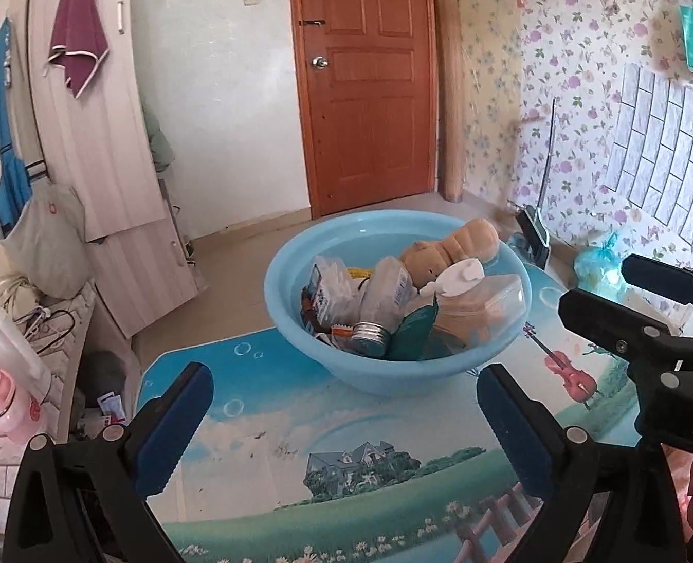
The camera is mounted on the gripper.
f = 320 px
Depth estimate for the mat seen at (342, 485), please.
=> Somewhere near 0.2 m.
Depth estimate for the tan plush toy seen at (460, 243), please.
=> Somewhere near 0.3 m.
Depth estimate for the wooden door seen at (368, 69), please.
=> Somewhere near 1.4 m.
